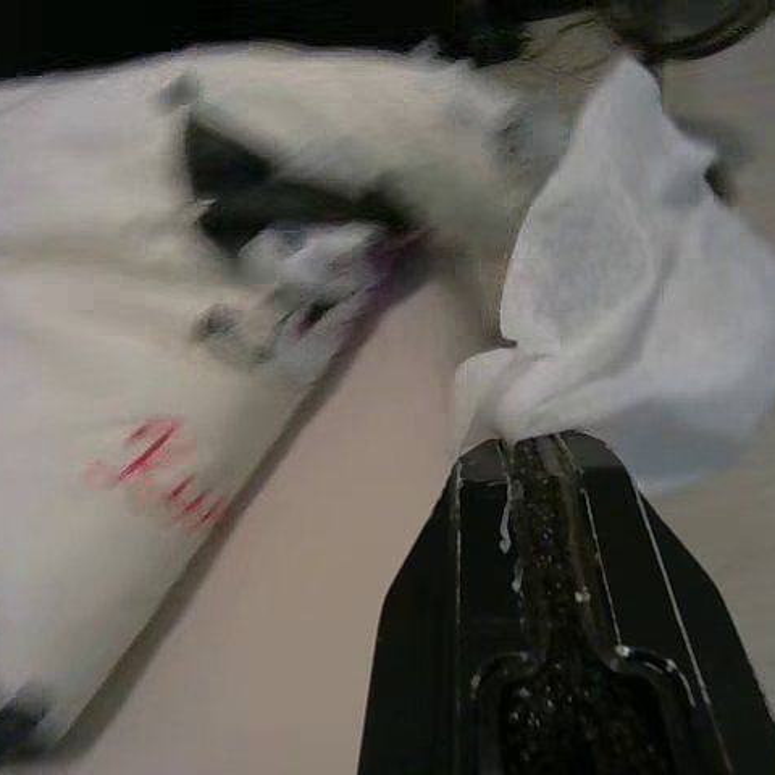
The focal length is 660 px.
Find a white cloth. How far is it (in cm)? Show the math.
Pixel: (657, 323)
Edge pixels: (523, 228), (761, 415)
Span in the image = √((761 − 523)² + (415 − 228)²) = 303 px
Real span ≈ 5.9 cm
Depth = focal length × real span ÷ span in the image = 660 × 5.9 ÷ 303 = 12.9 cm
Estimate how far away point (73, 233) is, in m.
0.45
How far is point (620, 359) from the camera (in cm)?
11.6
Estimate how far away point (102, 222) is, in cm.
45.0
